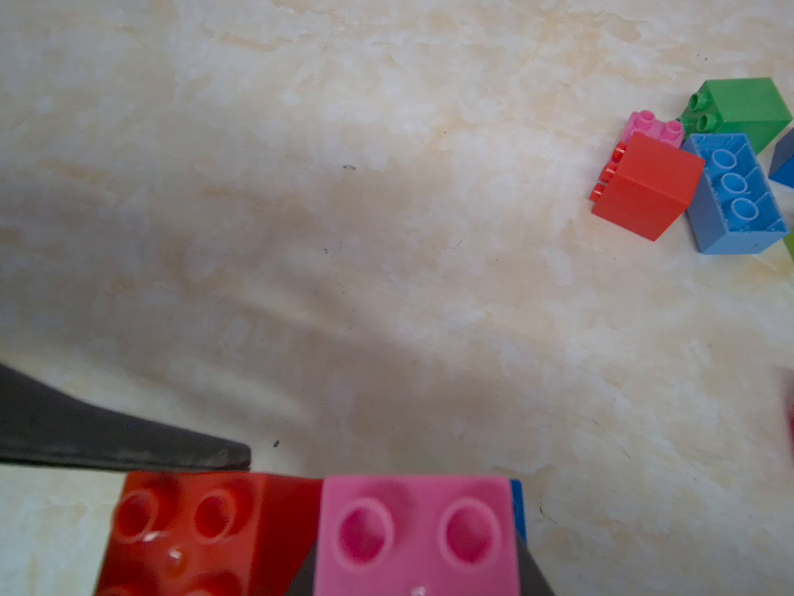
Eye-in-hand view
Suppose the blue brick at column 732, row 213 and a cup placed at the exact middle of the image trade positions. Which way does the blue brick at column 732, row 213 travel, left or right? Left.
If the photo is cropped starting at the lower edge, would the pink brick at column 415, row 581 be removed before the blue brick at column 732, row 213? Yes.
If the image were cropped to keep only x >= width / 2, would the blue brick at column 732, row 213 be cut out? No.
